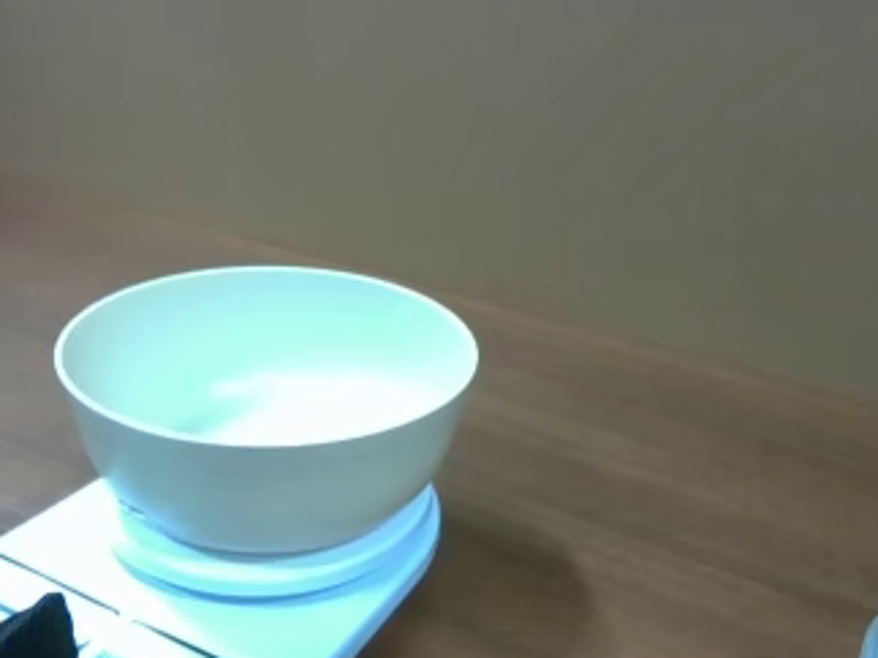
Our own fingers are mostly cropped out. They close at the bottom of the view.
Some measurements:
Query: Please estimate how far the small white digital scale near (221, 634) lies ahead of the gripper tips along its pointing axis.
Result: 17.3 cm
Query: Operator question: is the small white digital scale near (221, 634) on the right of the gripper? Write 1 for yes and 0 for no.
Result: 0
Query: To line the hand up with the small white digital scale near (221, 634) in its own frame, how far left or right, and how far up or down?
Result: left 10.4 cm, down 16.1 cm
